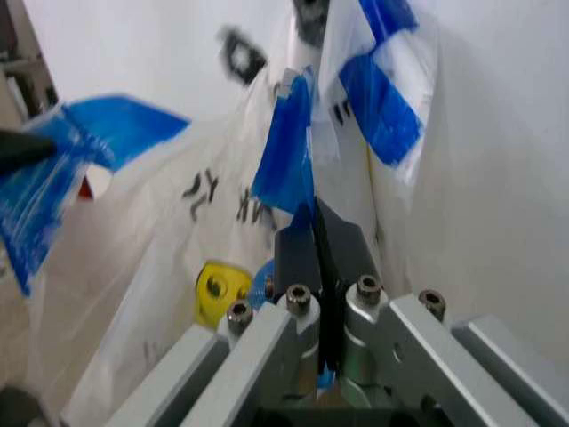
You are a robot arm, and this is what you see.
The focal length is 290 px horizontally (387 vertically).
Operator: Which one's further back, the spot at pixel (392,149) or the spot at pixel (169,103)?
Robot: spot at pixel (169,103)
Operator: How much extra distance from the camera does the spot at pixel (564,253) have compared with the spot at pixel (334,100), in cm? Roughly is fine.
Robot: 5
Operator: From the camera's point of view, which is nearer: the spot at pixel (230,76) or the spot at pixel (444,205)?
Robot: spot at pixel (444,205)
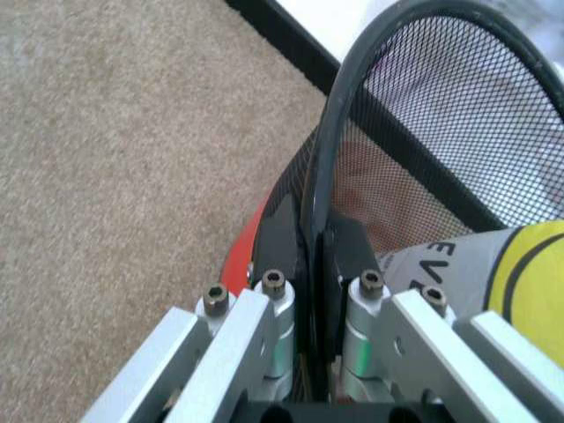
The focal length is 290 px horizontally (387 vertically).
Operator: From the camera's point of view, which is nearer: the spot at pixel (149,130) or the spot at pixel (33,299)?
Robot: spot at pixel (33,299)
